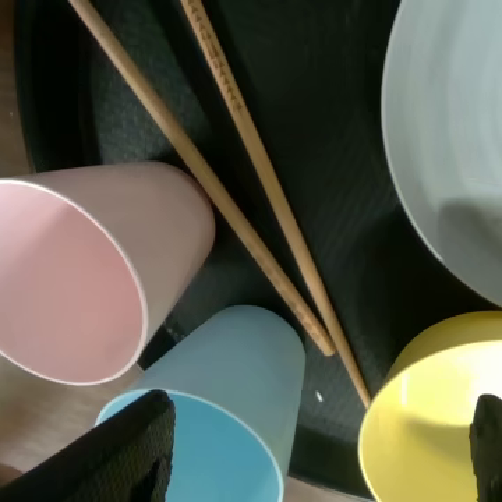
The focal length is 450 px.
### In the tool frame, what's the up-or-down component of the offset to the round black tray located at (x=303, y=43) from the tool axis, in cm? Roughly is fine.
up by 7 centimetres

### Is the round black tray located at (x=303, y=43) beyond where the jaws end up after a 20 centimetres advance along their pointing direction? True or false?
false

